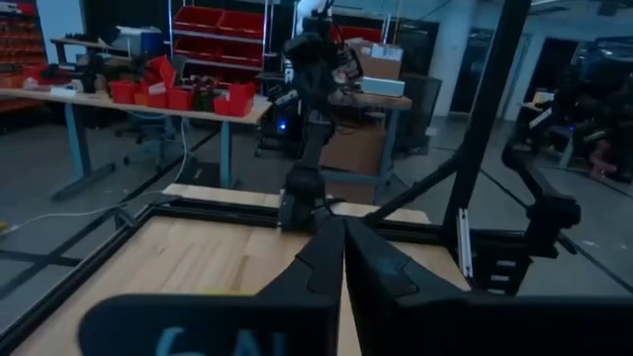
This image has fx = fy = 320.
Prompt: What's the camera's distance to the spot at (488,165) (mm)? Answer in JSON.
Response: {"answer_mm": 4331}

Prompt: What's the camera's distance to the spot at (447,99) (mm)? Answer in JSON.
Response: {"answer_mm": 5524}

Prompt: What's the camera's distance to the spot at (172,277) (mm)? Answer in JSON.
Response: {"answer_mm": 587}

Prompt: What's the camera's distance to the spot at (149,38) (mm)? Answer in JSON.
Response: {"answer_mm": 3527}

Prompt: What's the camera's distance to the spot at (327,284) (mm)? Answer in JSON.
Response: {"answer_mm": 64}

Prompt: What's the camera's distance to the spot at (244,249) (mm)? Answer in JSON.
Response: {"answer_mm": 691}

